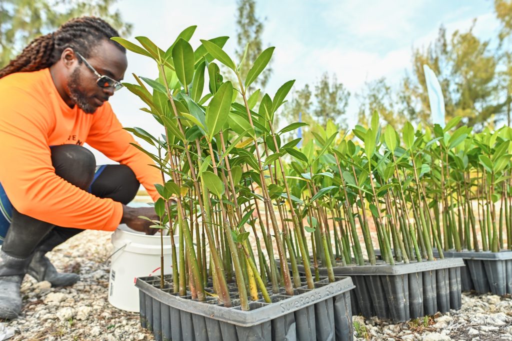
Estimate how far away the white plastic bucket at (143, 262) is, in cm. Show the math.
Edge pixels: (125, 225), (125, 311)
True size ≈ 31.6 cm
Apparent size = 311 - 225 = 86 px
Focal length ≈ 370 px
Distance = focal length * true size / apparent size = 370 * 31.6 / 86 = 136.0 cm
